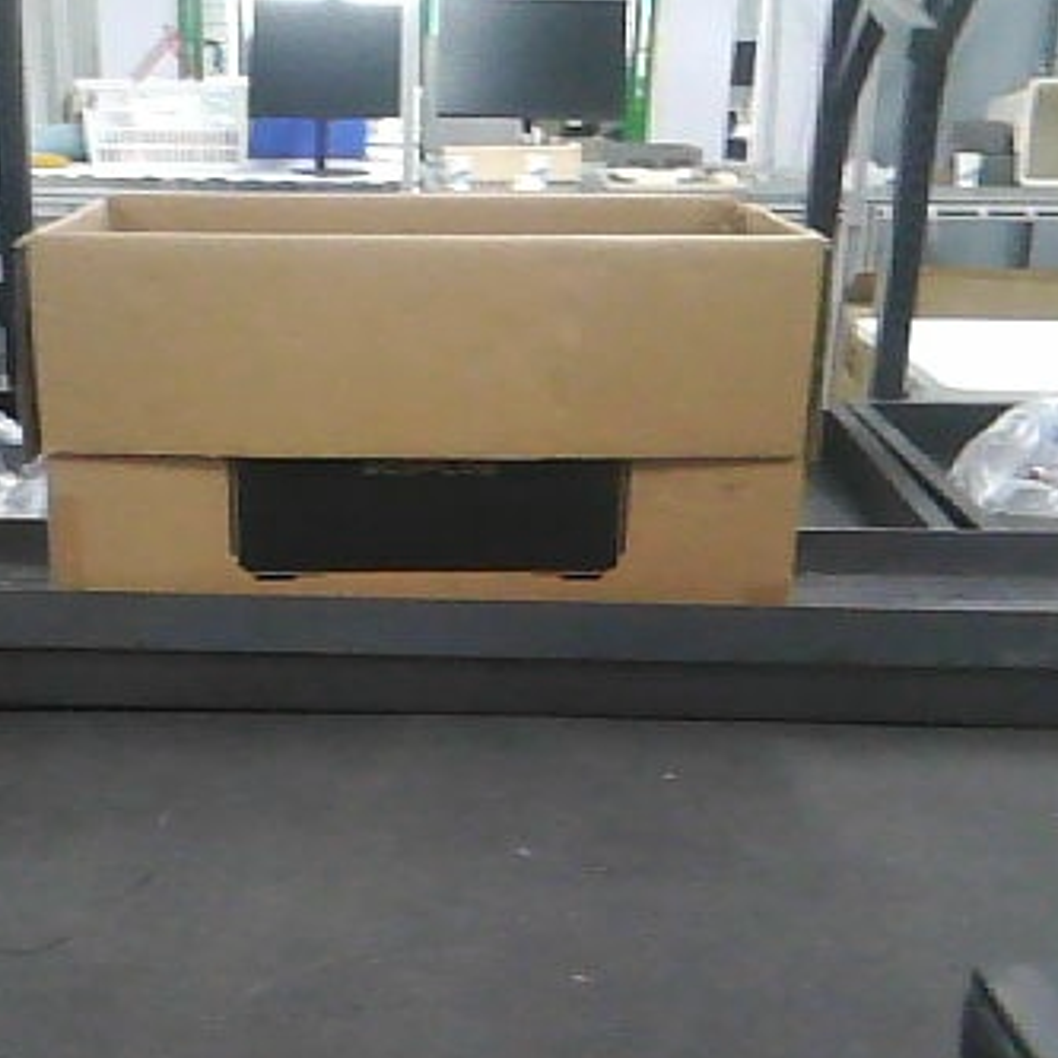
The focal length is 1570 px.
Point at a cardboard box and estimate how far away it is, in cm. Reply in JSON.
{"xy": [532, 398], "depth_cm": 93.1}
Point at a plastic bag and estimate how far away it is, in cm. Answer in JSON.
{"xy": [1053, 459], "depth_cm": 169.7}
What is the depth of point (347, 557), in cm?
97.2
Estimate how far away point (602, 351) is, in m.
0.92
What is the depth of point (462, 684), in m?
0.97
